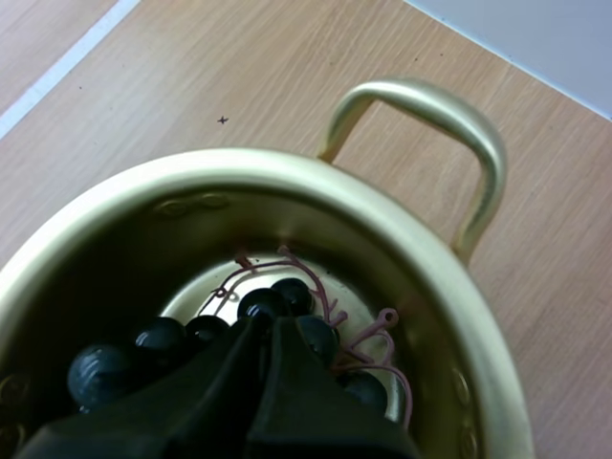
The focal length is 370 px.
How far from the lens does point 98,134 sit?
20.7 centimetres

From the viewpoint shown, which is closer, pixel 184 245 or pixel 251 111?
pixel 184 245

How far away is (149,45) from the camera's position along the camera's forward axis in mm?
217

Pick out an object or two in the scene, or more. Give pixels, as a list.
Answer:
- grapes (158, 338)

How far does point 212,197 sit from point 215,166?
0.49 inches

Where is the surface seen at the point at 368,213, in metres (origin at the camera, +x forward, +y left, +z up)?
(0.105, -0.017, 0.005)

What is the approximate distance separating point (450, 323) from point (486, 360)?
0.012 m

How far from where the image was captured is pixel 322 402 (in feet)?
0.211

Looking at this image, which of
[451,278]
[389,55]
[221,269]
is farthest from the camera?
[389,55]

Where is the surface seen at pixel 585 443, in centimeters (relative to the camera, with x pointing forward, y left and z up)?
(14.8, -11.2, -8.5)

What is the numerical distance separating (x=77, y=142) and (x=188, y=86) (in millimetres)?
70

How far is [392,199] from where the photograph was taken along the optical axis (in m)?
0.104

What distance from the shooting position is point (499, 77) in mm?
188

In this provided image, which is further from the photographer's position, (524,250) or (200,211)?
(524,250)

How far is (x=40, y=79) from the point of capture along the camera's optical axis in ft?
0.721

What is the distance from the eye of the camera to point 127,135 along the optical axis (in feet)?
0.672

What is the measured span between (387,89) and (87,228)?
0.099 metres

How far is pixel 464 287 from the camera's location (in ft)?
0.315
